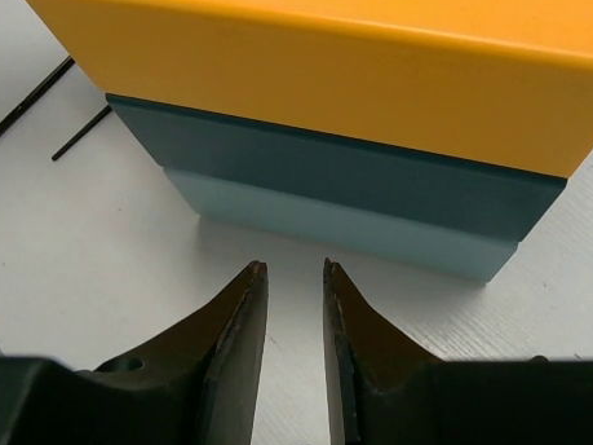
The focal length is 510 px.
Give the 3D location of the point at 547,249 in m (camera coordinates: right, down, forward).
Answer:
(0.186, 0.020, 0.367)

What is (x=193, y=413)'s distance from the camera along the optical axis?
70 millimetres

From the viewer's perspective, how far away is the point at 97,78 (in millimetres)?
247

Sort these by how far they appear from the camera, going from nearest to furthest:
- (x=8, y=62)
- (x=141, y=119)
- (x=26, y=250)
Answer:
(x=141, y=119) < (x=26, y=250) < (x=8, y=62)

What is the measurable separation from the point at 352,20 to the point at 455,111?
2.12 inches

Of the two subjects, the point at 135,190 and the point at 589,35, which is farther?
the point at 135,190

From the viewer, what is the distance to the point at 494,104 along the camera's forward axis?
0.18 metres

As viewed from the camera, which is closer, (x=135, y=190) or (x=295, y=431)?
(x=295, y=431)

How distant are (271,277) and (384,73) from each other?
0.753 ft

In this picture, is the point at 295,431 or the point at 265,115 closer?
the point at 265,115

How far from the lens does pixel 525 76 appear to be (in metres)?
0.16

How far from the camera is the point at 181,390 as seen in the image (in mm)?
64

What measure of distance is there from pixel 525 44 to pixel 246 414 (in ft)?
0.45

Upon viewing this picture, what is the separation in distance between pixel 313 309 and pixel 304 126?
0.18 meters

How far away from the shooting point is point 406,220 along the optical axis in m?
0.30

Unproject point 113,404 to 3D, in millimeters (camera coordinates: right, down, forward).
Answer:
(-16, 16, 45)

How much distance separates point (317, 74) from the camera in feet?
0.64

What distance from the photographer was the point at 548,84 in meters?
0.16

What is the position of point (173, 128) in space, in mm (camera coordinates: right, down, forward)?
(-65, -50, 273)

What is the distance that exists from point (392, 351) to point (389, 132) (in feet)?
0.49

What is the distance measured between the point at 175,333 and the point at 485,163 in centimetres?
17.2

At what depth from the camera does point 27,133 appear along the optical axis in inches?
18.41

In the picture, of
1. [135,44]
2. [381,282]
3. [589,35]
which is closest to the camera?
[589,35]
